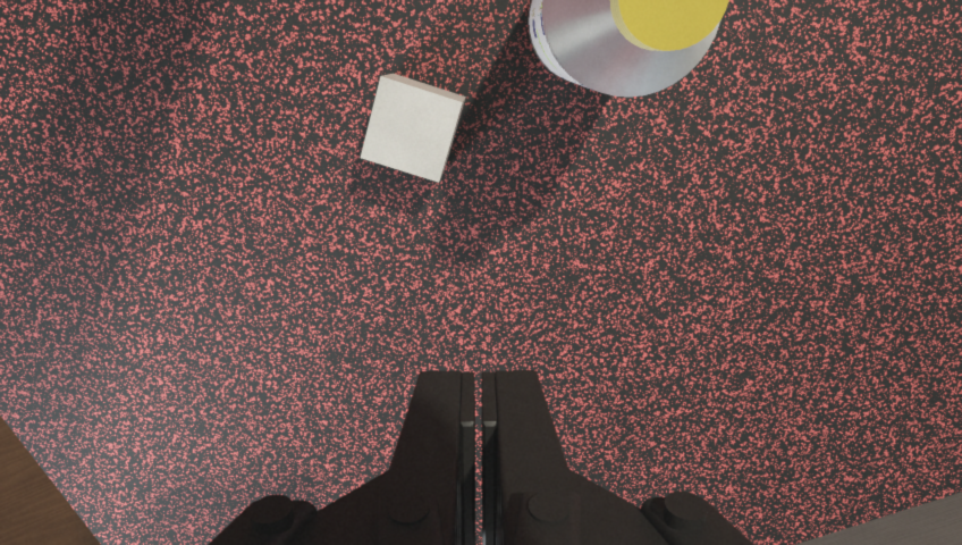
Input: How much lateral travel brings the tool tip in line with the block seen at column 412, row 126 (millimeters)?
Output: left by 31
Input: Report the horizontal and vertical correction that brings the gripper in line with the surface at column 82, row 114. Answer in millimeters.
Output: left by 217, up by 19
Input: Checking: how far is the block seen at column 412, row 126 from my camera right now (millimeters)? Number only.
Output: 309
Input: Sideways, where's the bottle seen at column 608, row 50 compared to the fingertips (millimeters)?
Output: right by 42
